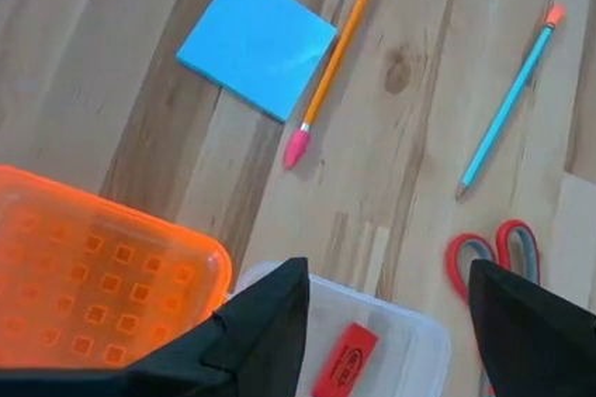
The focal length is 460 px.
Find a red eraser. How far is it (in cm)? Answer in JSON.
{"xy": [342, 365], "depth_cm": 27.9}
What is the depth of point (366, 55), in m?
0.326
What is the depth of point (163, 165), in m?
0.273
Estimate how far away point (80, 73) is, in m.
0.264
